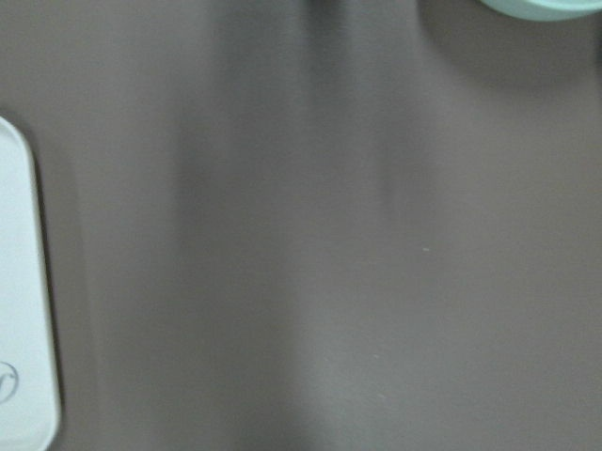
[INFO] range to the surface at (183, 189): 0.28 metres
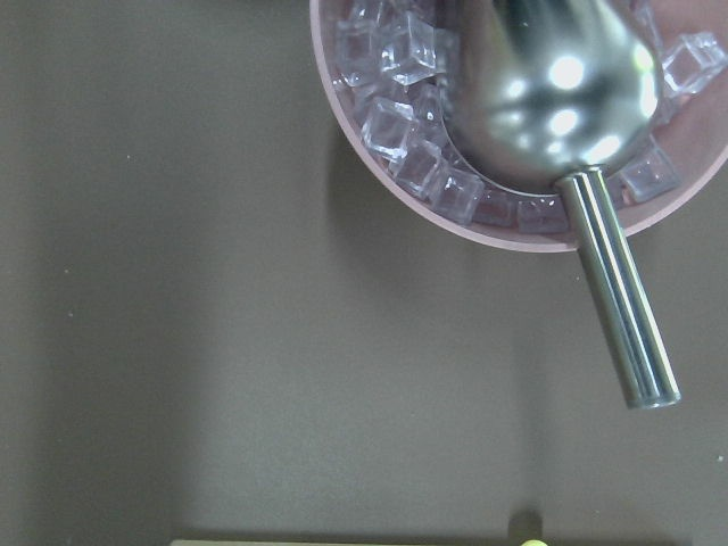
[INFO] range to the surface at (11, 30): 0.30 metres
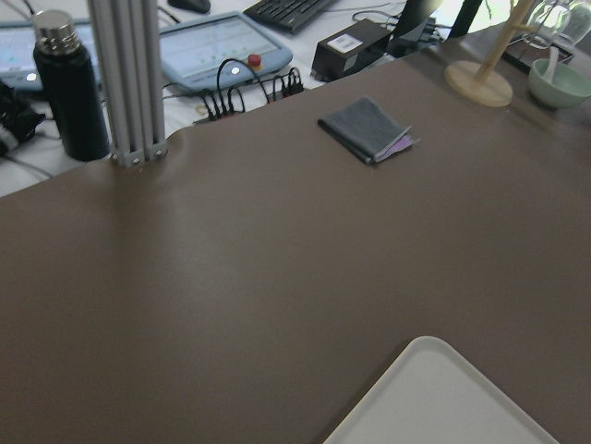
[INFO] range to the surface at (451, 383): 0.47 metres
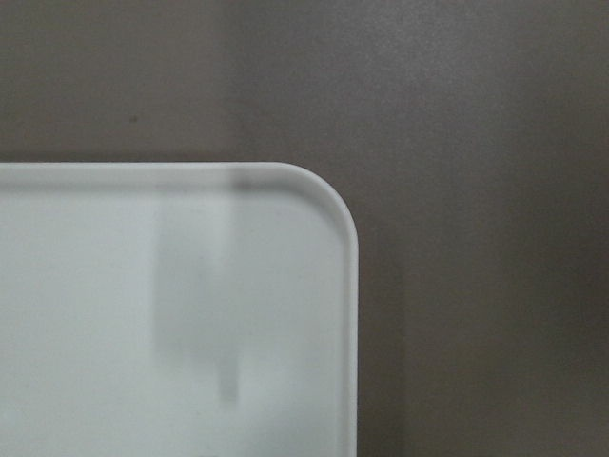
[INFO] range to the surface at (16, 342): 0.20 metres
